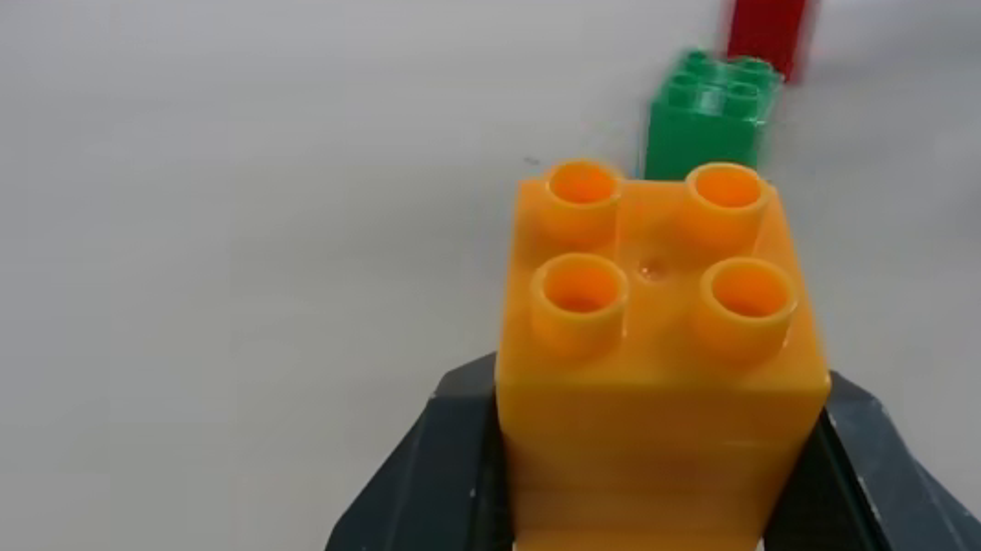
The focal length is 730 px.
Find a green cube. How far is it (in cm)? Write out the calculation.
Position in the image: (710, 111)
Opposite edges: (650, 111), (765, 127)
Apparent size = √((765 - 650)² + (127 - 111)²) = 116 px
True size ≈ 3.5 cm
Depth = focal length × true size / apparent size = 730 × 3.5 / 116 = 22.0 cm
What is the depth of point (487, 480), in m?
0.070
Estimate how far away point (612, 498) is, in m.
0.081
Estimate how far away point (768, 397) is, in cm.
7.0
